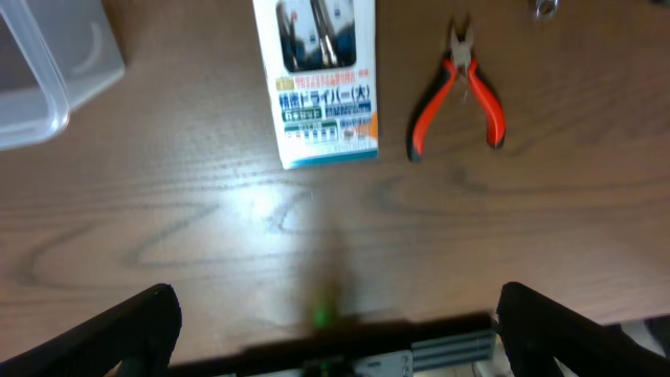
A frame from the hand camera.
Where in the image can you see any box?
(313, 85)
